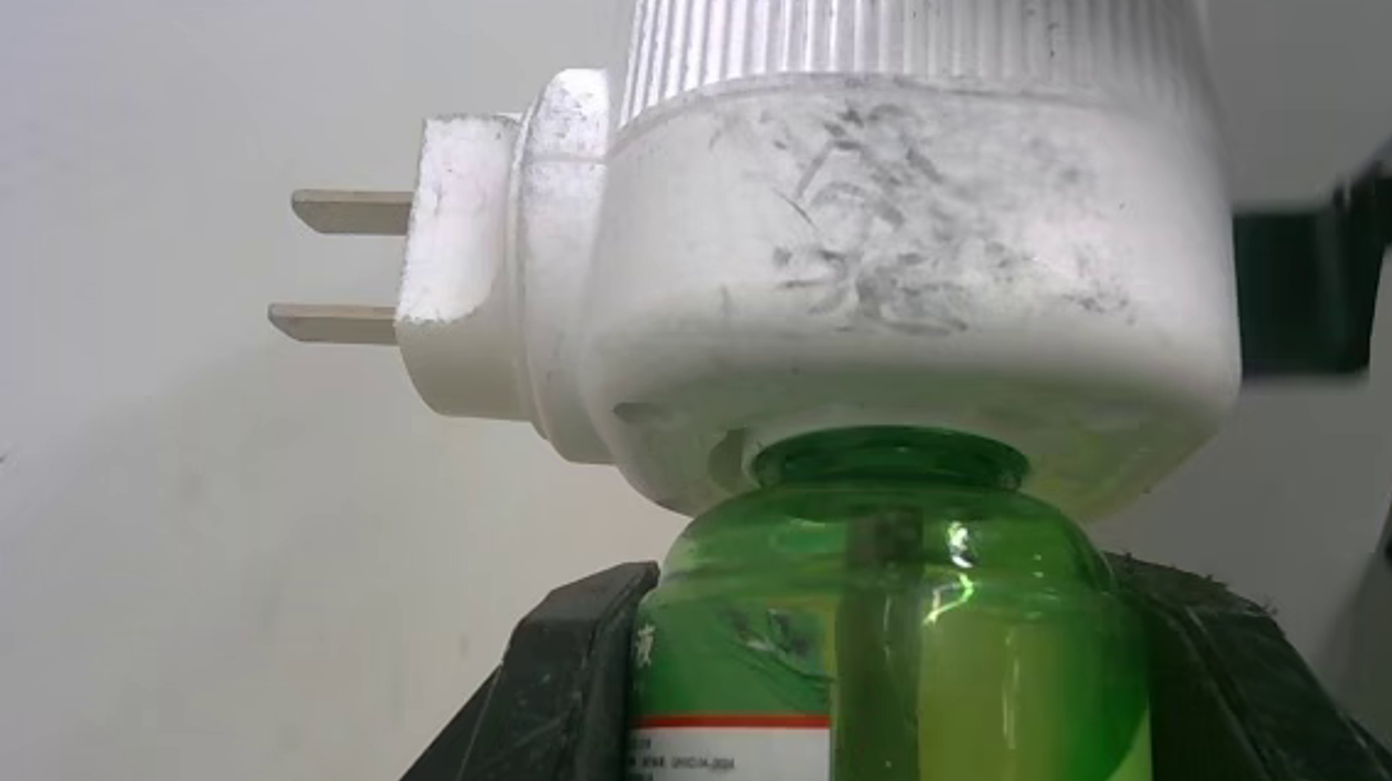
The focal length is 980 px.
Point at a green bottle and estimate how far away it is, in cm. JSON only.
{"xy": [892, 757], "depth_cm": 6.6}
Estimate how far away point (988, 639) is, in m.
0.067
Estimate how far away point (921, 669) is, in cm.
6.6
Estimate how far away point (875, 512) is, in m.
0.071
